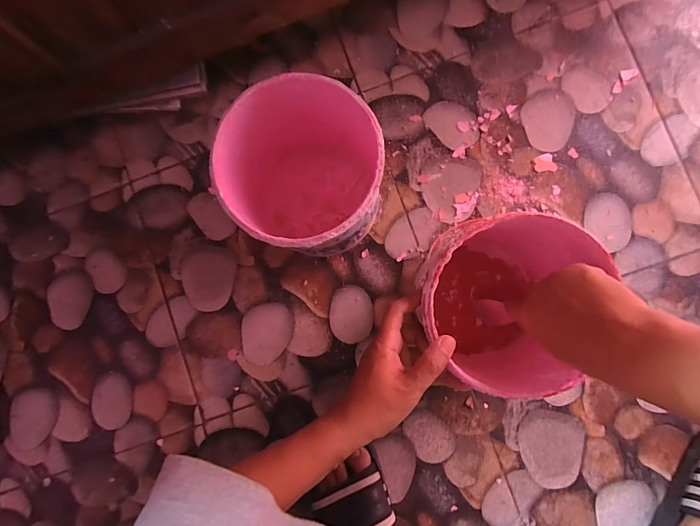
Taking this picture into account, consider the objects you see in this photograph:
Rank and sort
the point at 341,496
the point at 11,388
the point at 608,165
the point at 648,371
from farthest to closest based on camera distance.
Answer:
1. the point at 11,388
2. the point at 608,165
3. the point at 341,496
4. the point at 648,371

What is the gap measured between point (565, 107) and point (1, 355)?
0.987m

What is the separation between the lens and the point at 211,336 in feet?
1.781

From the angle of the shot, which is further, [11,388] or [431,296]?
[11,388]

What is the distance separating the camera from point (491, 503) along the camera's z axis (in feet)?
1.622

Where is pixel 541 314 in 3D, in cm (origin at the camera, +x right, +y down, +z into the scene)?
(16.8, 4.5, 30.6)

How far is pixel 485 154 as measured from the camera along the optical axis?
0.528m

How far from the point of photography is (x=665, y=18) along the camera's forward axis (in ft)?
1.727

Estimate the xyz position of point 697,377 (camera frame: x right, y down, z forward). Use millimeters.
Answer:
(211, 69, 211)

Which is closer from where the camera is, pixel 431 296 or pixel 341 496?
pixel 431 296

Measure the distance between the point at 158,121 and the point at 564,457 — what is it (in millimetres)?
799

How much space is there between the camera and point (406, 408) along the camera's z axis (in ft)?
1.023

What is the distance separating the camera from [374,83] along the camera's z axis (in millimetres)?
546

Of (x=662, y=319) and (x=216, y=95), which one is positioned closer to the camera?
(x=662, y=319)

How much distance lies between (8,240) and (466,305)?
0.756 meters

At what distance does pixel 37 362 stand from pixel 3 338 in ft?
0.236

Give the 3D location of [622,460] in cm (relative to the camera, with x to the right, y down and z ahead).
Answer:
(38.2, 27.6, 48.6)

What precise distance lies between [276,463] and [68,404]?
48.0cm

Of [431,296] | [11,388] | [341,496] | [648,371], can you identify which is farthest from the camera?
[11,388]

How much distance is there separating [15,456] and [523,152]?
94.2 centimetres

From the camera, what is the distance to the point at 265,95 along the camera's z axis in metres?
0.374

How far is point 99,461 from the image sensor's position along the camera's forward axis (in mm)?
564

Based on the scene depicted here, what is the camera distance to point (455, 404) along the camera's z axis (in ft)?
1.663
